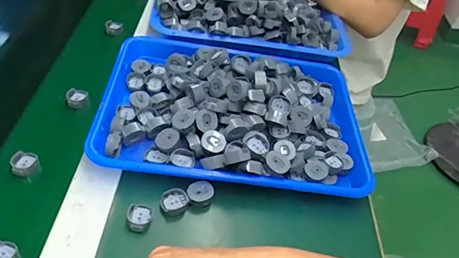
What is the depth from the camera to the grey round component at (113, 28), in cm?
66.6
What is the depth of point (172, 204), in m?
0.431
